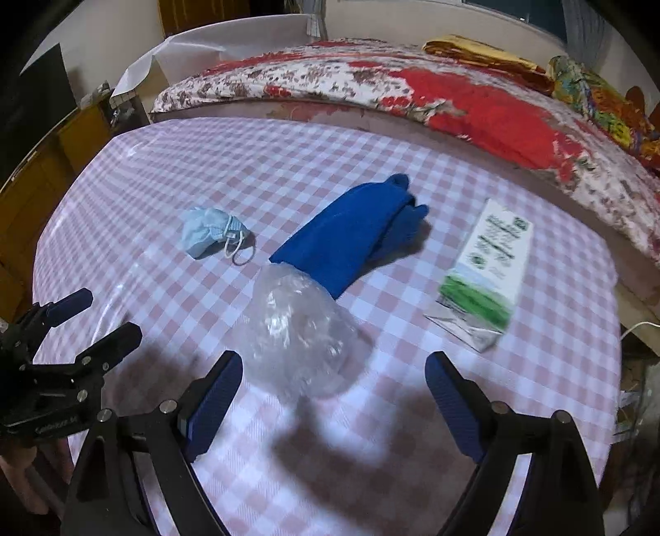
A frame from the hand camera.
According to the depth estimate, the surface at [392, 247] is 193 mm from the camera.
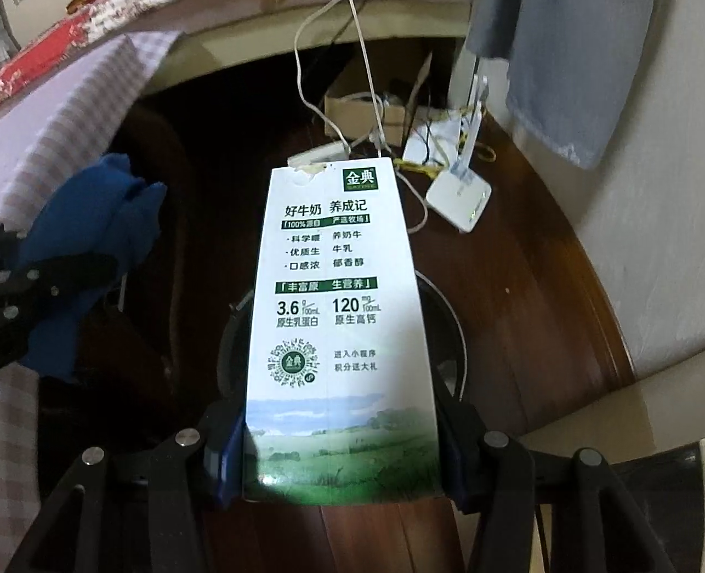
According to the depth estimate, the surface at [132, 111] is 457 mm from the camera.
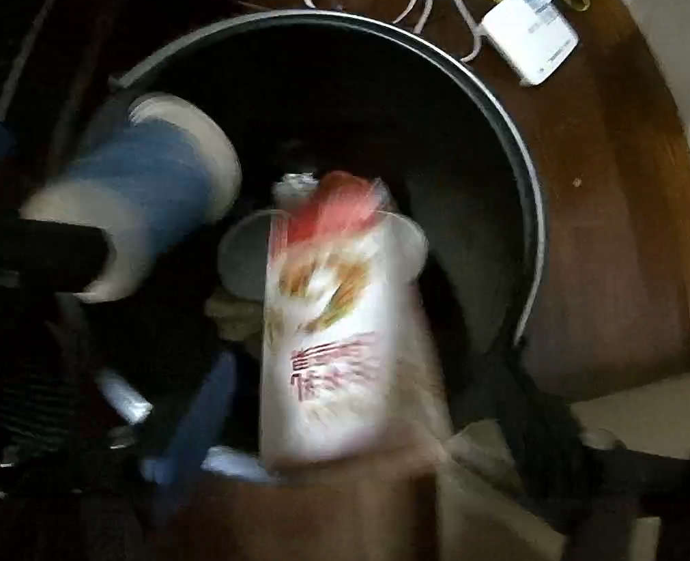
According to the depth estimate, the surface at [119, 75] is 183 mm from the camera.
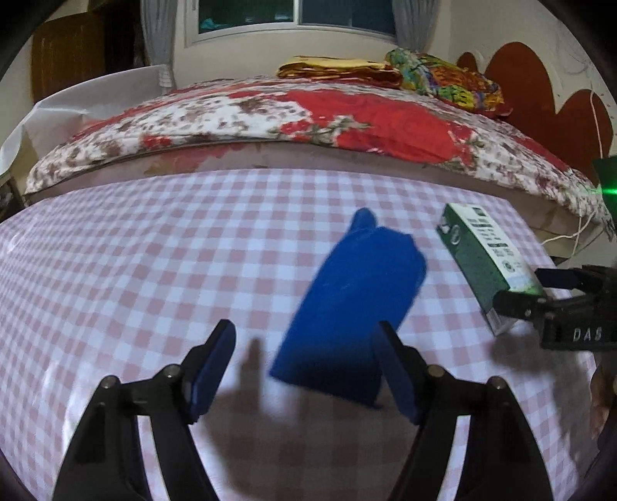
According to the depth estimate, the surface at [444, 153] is 288 mm from the camera.
